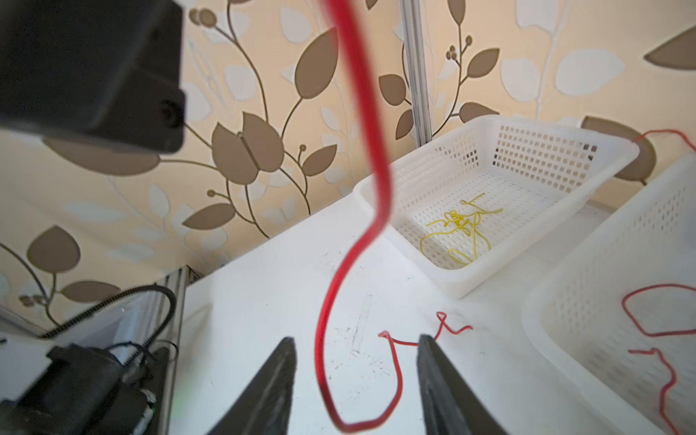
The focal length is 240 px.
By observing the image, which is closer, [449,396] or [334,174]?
[449,396]

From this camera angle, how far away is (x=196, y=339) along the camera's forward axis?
1.402 ft

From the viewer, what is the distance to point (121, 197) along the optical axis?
1.591 ft

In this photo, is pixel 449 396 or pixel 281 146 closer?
pixel 449 396

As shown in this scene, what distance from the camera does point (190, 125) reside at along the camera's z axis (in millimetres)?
489

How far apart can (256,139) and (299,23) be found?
0.793ft

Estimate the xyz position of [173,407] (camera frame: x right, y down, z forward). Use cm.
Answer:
(-26.4, 26.4, 35.0)

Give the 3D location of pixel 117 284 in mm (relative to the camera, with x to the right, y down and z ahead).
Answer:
(-538, 153, 547)

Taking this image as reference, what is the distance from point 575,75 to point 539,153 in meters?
0.120

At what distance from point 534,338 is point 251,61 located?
0.599 metres

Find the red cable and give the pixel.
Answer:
(383, 188)

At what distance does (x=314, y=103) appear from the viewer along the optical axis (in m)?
0.582

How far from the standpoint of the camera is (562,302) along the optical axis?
231 mm

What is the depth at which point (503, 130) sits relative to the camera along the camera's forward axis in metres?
0.491

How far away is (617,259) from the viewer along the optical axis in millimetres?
262

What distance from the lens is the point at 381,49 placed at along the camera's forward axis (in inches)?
23.71

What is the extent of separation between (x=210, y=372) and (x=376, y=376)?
0.262 meters
